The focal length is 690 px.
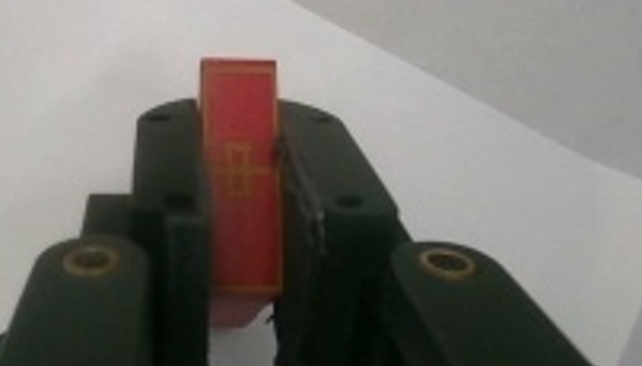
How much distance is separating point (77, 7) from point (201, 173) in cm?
6.6

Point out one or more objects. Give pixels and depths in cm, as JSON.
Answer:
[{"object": "red stamp", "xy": [239, 186], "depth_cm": 10.6}]

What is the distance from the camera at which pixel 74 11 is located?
13.9 centimetres

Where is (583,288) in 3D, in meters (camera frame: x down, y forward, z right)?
(0.021, 0.147, 0.051)

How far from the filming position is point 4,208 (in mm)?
123

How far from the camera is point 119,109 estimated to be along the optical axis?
13.5 cm

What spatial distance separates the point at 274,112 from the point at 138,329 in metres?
0.053

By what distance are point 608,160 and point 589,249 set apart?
0.021m

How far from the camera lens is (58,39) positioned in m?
0.136

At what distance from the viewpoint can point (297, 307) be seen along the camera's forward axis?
0.305 feet

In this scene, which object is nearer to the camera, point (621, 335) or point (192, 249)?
point (192, 249)

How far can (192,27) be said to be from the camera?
14.4cm

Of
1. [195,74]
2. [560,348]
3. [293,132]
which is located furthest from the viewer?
[195,74]

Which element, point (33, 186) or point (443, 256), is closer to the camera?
point (443, 256)

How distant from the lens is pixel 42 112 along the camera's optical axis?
13.0 centimetres

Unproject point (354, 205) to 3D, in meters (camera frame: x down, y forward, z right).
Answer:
(0.003, 0.091, 0.004)

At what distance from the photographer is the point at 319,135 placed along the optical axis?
108 mm

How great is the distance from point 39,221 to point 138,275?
0.193 feet
